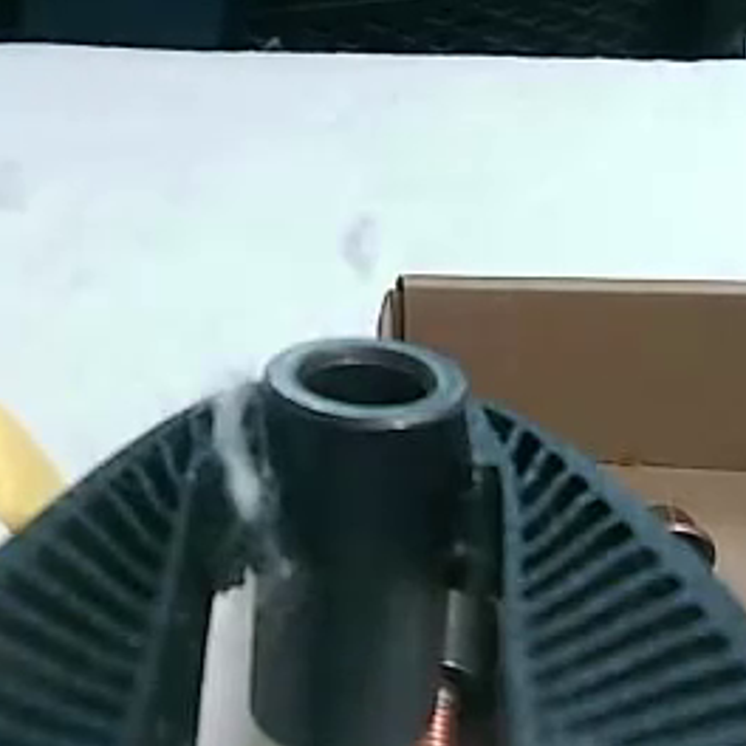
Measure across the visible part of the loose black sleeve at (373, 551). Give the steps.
Real span ≈ 1.9 cm
Endpoints: (261, 551), (462, 551)
Span in the image = 462 − 261 = 201 px
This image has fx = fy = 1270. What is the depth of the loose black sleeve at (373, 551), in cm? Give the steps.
Depth = focal length × real span ÷ span in the image = 1270 × 1.9 ÷ 201 = 12.0 cm
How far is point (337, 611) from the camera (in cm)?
11.8
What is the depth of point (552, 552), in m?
0.104
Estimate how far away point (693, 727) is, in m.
0.084
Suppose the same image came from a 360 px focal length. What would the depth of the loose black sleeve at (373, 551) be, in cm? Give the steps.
Depth = focal length × real span ÷ span in the image = 360 × 1.9 ÷ 201 = 3.4 cm
